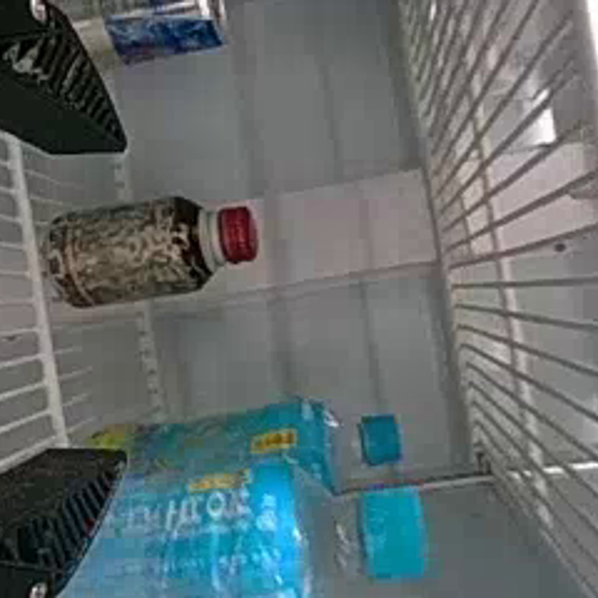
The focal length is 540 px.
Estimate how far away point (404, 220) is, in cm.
48.0
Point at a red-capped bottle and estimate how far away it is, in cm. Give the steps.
Position in the image: (133, 252)
Opposite edges: (47, 264), (254, 233)
Span in the image = √((254 − 47)² + (264 − 233)²) = 209 px
Physical span ≈ 13.0 cm
Distance = focal length × physical span / span in the image = 540 × 13.0 / 209 = 33.6 cm
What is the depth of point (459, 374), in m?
0.49
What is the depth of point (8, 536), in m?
0.11
